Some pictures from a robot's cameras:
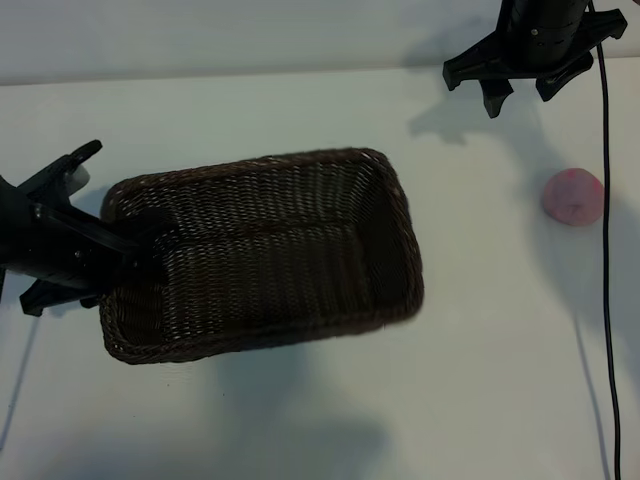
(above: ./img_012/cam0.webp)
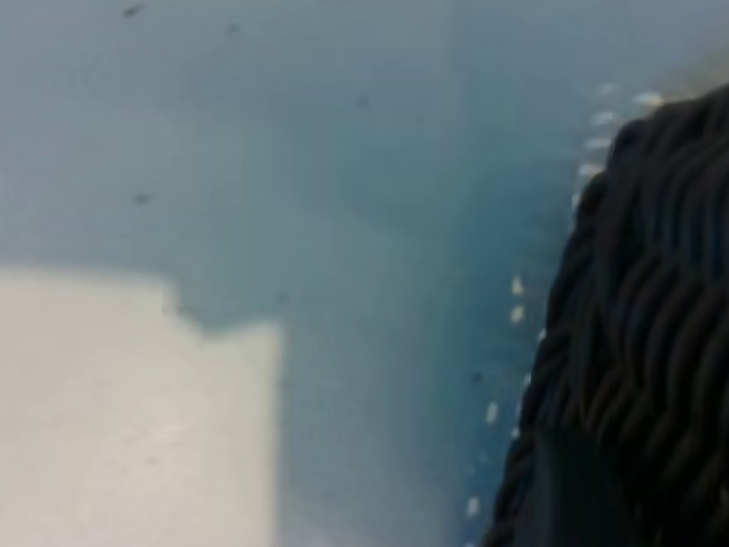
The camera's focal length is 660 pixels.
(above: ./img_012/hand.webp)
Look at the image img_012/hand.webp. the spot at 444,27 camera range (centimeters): 13.2
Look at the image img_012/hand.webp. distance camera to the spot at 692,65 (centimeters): 15.5
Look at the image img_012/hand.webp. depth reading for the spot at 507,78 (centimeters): 13.9
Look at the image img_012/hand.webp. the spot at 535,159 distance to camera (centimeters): 14.6
